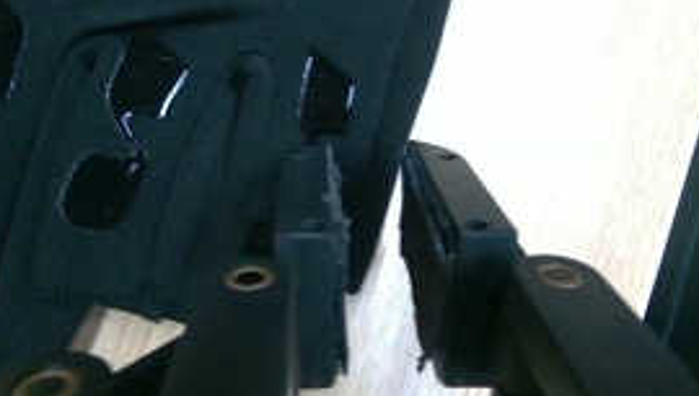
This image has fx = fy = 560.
Prompt: What's the range from the camera to the glove near (104,110)? Reply in plain English.
Response: I'd estimate 8.9 cm.

Prompt: How far away does the surface at (161,317) sit from the point where this was shot? Reply in plain English.
Response: The depth is 9.9 cm.

Prompt: Distance, the glove near (104,110) to the surface at (609,200)? Reply in plain English.
Response: The distance is about 11.2 cm.

Prompt: Give me the range from the camera to the surface at (609,200). Reply in plain English.
Response: 13.6 cm or so.

Prompt: Depth-wise, which is further back, the surface at (495,133) or the surface at (47,3)? Reply in plain English.
Response: The surface at (495,133) is farther.

